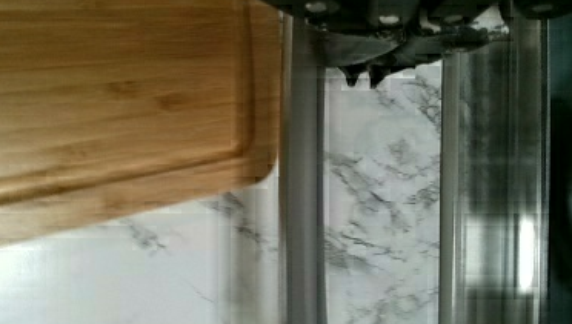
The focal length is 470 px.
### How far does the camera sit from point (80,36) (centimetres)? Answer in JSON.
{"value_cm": 18.3}

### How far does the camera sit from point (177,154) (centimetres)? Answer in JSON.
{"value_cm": 20.4}

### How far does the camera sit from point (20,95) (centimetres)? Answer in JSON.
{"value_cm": 17.3}

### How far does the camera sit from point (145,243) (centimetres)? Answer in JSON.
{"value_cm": 21.5}

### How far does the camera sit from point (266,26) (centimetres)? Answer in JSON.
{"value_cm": 22.7}

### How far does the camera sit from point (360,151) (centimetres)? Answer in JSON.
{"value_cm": 28.3}

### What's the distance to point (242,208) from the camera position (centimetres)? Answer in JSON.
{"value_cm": 24.1}

